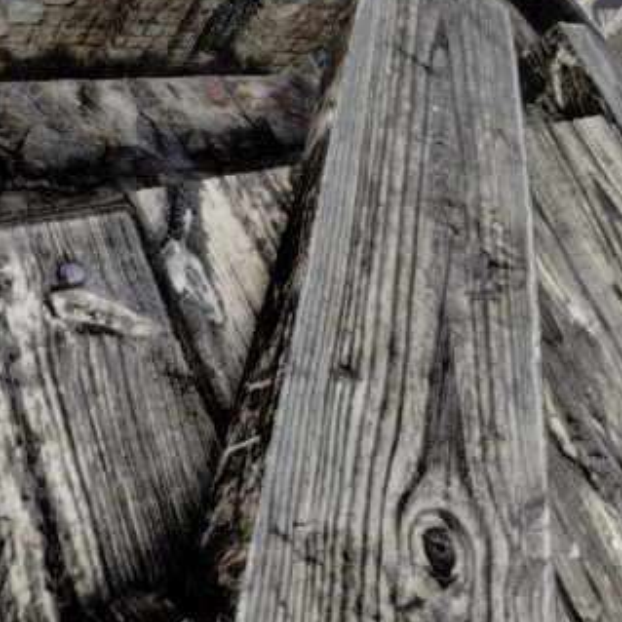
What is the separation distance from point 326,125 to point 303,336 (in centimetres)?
55

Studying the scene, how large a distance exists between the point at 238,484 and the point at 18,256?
0.52m

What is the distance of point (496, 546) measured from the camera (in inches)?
44.8

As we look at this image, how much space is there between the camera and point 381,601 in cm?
98

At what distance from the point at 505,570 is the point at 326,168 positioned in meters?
0.78

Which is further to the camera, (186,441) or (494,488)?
(494,488)

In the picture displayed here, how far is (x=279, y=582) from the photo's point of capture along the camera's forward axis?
0.90 m

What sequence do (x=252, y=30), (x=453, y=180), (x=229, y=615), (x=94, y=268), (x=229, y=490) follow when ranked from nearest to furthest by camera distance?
(x=229, y=615), (x=229, y=490), (x=94, y=268), (x=453, y=180), (x=252, y=30)

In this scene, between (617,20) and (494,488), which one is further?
(617,20)

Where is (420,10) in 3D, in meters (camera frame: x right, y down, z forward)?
(0.30, -0.86, 1.79)

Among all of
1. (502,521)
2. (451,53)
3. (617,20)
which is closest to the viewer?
(502,521)

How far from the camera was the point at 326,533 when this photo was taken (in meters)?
0.97

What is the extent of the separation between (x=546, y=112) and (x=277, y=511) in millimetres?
11493

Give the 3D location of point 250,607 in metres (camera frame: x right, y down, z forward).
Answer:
(-0.09, 0.39, 0.86)

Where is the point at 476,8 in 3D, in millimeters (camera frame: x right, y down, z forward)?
(511, -966, 2026)

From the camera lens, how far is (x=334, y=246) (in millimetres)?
1210

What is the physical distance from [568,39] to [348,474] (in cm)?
194

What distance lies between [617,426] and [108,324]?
1278 mm

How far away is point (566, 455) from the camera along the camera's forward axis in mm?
1563

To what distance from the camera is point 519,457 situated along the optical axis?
1.25 metres

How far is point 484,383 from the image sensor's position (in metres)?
1.28

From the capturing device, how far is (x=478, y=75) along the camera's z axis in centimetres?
180

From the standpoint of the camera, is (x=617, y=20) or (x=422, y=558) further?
(x=617, y=20)
